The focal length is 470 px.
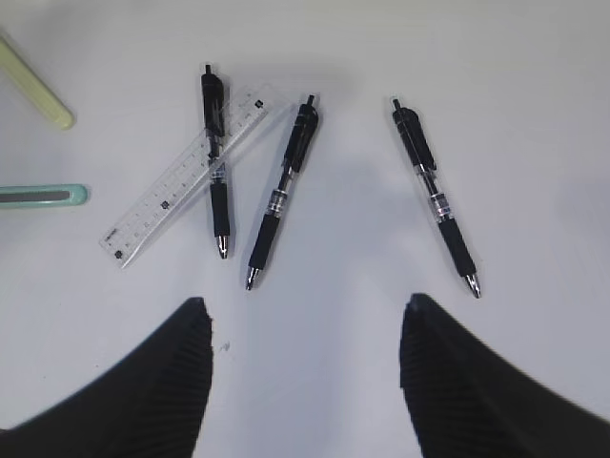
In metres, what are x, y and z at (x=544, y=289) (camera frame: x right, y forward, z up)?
(0.156, 0.309, -0.052)

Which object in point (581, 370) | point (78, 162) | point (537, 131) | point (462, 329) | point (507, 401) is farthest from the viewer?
point (78, 162)

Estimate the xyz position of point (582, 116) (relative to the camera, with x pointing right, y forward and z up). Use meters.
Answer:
(0.189, 0.324, 0.065)

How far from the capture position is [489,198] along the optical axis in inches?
12.69

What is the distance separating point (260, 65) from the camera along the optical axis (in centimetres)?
35.7

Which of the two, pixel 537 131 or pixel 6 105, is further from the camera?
pixel 6 105

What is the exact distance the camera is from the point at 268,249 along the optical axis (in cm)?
32.6

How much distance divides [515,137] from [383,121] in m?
0.09

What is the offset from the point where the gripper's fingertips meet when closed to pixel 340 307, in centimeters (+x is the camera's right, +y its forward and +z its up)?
(2.5, 20.1, -4.1)

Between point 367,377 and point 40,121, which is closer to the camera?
point 367,377

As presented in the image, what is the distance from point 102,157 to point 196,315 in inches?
11.61

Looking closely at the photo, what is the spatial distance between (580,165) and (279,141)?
208 millimetres

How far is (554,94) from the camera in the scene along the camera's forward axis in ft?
1.08

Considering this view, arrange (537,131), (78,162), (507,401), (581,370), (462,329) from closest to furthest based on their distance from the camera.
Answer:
(507,401)
(462,329)
(581,370)
(537,131)
(78,162)

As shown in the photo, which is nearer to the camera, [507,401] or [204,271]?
[507,401]

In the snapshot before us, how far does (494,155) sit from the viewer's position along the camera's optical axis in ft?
1.07

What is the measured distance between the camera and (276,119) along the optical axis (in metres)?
0.35

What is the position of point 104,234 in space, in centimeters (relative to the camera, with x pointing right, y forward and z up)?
(-15.0, 34.9, -1.7)

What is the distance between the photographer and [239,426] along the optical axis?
317 millimetres

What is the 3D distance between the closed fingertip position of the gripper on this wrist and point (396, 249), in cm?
21.3

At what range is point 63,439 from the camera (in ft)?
0.21

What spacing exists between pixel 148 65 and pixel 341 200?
18.6 centimetres

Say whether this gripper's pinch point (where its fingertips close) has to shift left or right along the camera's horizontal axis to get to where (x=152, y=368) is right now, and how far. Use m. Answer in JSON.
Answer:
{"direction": "left", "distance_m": 0.026}

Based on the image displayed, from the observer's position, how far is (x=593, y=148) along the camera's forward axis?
32.0 cm

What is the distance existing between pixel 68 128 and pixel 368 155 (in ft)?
0.76

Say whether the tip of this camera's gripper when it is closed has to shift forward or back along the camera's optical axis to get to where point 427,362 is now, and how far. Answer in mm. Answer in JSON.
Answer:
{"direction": "back", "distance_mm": 24}

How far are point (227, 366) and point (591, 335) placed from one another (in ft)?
0.79
